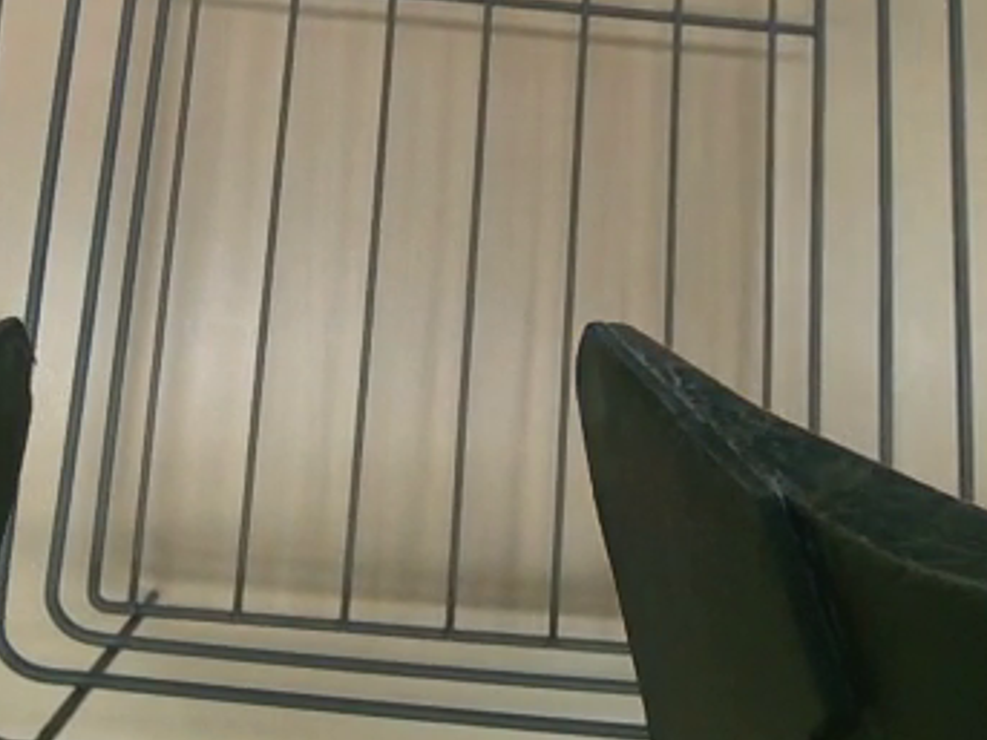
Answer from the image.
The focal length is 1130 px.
Input: How far is the dish rack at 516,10 in front of your fingers, counting only the gripper's forward direction?
Output: 20.9 centimeters
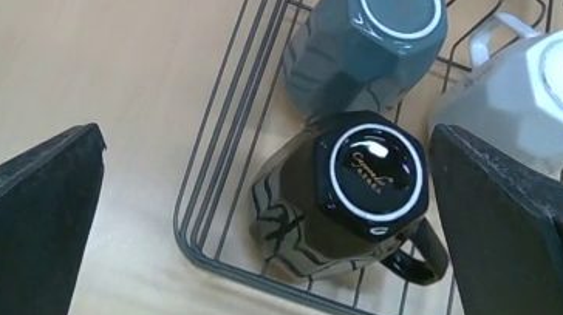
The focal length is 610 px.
Input: How far is the white cup at 542,99 in front of your fingers, counting only the gripper's forward direction?
Output: 10.6 centimeters
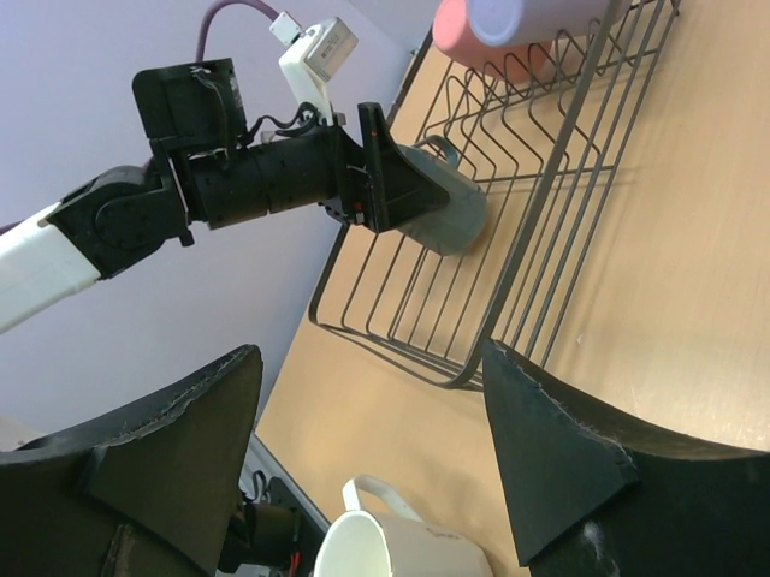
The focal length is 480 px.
Input: How far is the pink cup at 455,41 in front of your fingers, counting only the gripper's forward direction?
Output: 38.4 centimeters
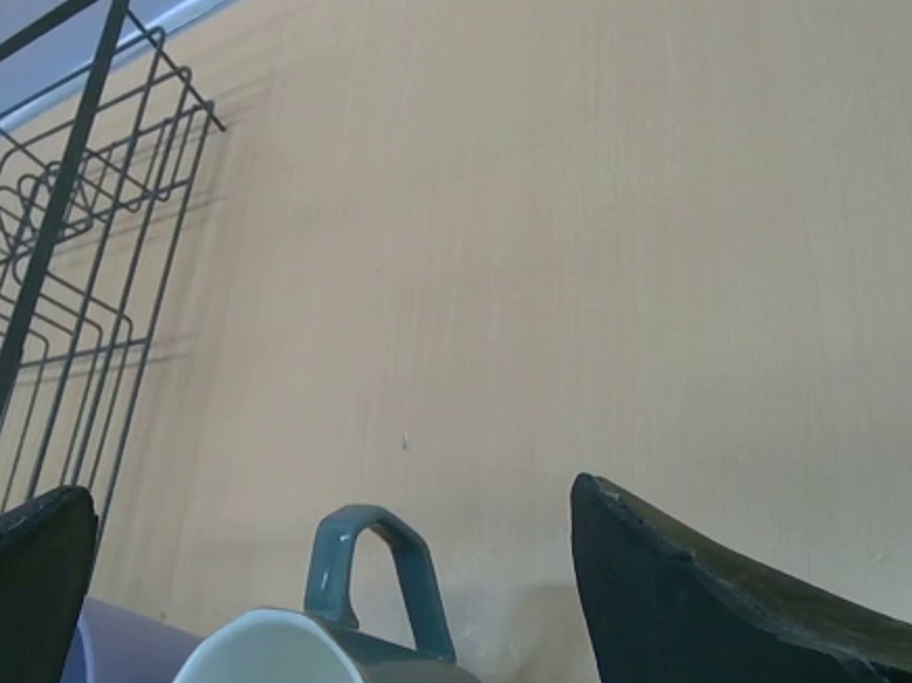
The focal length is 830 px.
Input: How far is the dish rack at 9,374 in front of your fingers, counting only the gripper's forward direction?
Output: 16.7 centimeters
